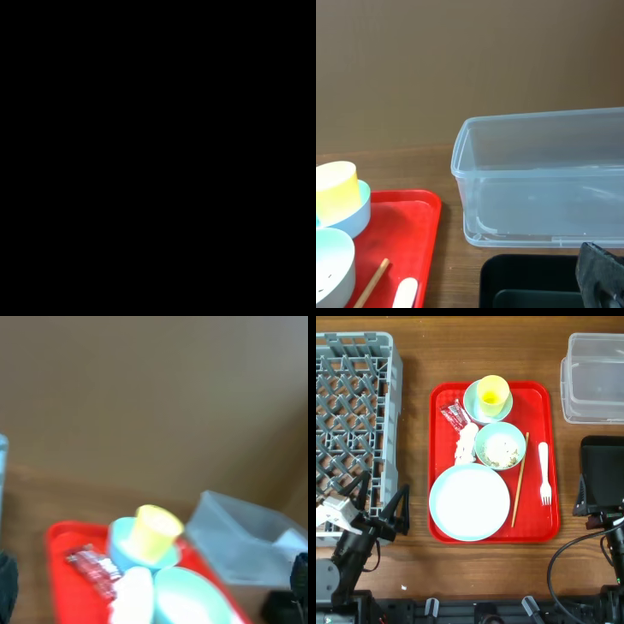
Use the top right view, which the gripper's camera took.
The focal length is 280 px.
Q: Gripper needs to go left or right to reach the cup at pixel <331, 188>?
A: left
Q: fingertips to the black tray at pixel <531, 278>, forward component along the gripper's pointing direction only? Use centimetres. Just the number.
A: 12
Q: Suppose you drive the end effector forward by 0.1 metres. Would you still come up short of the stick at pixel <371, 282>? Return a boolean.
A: true
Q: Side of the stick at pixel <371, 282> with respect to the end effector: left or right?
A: left
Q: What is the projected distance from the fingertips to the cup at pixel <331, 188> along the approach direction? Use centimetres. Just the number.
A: 22
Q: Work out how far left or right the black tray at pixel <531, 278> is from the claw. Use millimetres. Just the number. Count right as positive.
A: 86
